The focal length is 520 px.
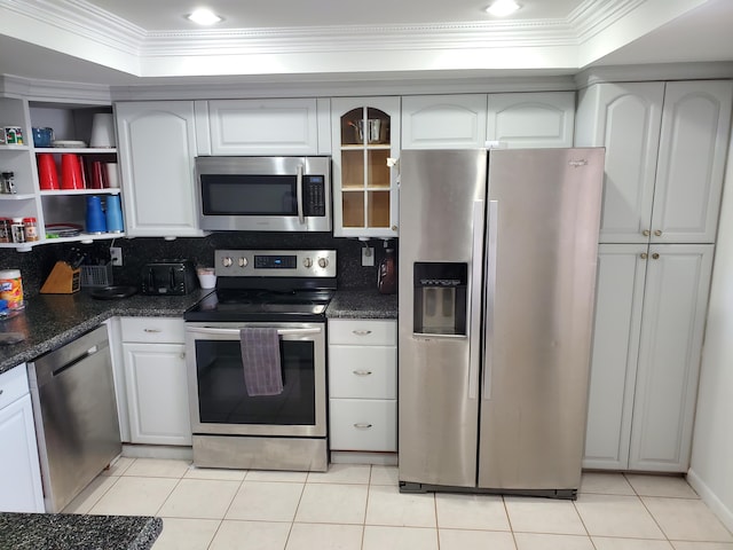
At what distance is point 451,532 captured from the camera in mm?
2318

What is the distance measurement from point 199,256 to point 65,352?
105cm

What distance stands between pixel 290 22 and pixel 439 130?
922 millimetres

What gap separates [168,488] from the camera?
2652 millimetres

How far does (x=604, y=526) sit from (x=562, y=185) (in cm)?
156

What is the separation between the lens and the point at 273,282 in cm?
314

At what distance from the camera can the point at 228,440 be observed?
278cm

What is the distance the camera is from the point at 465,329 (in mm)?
2420

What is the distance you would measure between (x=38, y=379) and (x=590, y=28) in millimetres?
2789

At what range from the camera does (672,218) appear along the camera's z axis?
245cm

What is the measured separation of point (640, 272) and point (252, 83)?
218cm

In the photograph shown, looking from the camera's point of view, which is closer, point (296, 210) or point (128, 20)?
point (128, 20)

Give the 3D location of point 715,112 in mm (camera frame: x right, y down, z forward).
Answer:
(1588, -738, 2346)

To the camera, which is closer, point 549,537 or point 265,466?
point 549,537

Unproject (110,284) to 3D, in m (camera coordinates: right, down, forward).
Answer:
(-1.61, 0.06, 3.24)

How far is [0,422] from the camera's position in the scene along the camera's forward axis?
6.45 feet

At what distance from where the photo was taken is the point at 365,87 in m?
2.72

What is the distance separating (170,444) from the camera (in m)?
2.88

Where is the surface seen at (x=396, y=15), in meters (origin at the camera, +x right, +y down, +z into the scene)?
(0.13, -1.13, 2.25)

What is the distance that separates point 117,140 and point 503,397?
2466mm
